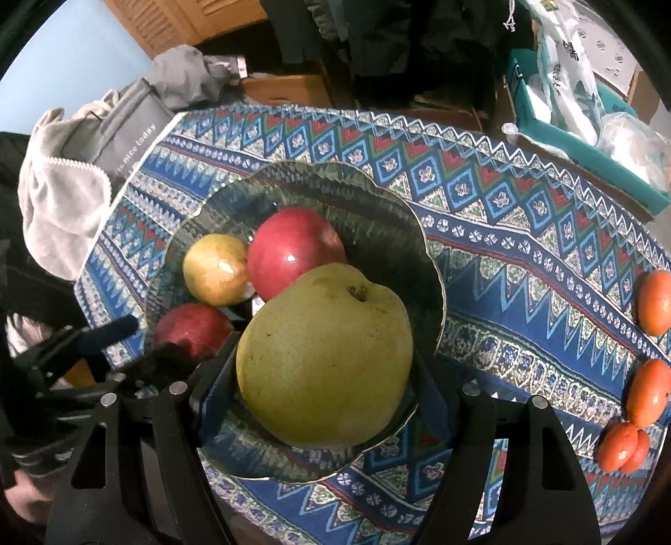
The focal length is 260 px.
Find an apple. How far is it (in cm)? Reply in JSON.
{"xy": [297, 241], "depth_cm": 15.4}
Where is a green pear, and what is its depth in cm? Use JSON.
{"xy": [325, 358], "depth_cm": 7.8}
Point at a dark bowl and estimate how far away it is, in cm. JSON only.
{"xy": [381, 233], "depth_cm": 17.7}
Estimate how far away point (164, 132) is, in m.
0.361
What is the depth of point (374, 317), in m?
0.087
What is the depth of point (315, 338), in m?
0.080
